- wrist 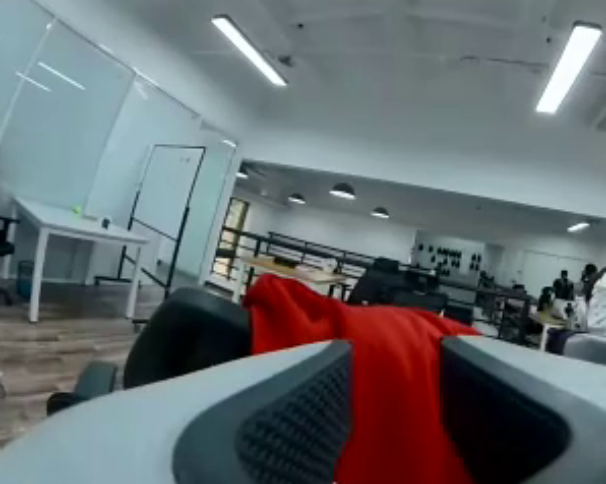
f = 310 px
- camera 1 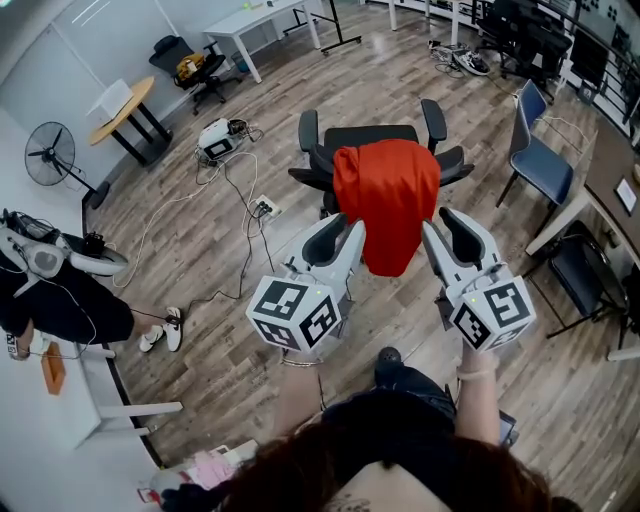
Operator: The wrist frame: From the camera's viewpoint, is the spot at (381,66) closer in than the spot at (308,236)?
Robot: Yes
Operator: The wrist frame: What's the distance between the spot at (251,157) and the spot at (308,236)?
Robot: The straight-line distance between the spot at (251,157) and the spot at (308,236) is 1.81 metres.
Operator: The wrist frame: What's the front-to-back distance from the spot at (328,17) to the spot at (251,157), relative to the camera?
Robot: Seen from the camera, the spot at (251,157) lies further off than the spot at (328,17) by about 2.00 metres.
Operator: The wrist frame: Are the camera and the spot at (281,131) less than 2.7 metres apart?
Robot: No
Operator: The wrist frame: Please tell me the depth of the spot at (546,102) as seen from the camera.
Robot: The camera's distance to the spot at (546,102) comes out to 2.04 metres.
